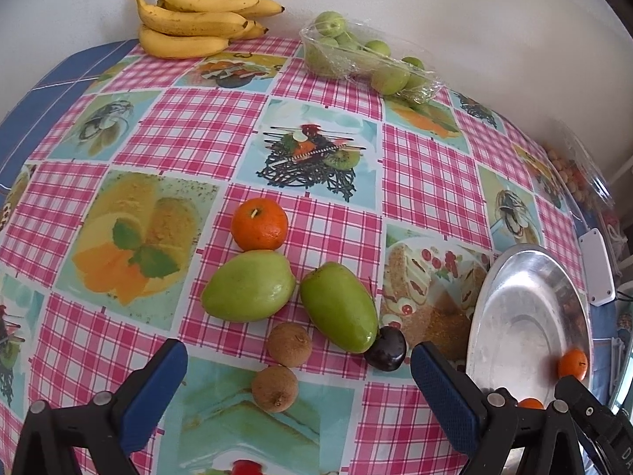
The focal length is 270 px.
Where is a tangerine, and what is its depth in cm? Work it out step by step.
Position in the image: (259, 223)
Opposite edges: (231, 225), (288, 222)
Apparent span = √((288 - 231)² + (225 - 222)²) = 57 px
True span ≈ 3.5 cm
Distance = focal length × true span / apparent span = 270 × 3.5 / 57 = 16.6 cm
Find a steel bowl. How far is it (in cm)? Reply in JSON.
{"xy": [522, 302], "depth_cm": 19.5}
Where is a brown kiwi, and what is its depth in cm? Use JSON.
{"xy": [274, 387], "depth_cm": 13.0}
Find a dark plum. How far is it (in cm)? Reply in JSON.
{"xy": [385, 354], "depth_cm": 14.6}
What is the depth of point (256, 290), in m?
0.14
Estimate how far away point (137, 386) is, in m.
0.07
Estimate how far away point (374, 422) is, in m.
0.15
